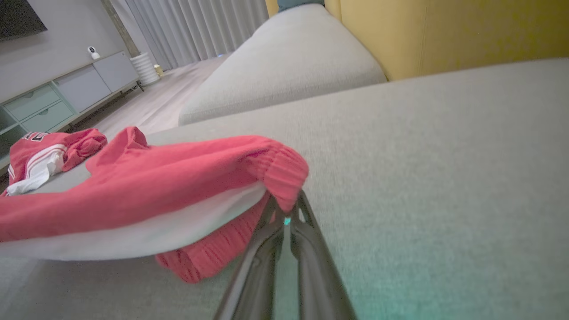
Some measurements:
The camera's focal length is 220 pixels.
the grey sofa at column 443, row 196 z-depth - 144 mm
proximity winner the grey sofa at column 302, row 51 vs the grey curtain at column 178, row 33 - the grey sofa
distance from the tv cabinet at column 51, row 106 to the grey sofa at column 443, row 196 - 2674 mm
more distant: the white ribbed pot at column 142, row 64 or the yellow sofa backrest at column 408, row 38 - the white ribbed pot
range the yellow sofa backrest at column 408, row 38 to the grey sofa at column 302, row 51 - 290 mm
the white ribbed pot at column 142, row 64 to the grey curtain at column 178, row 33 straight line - 838 mm
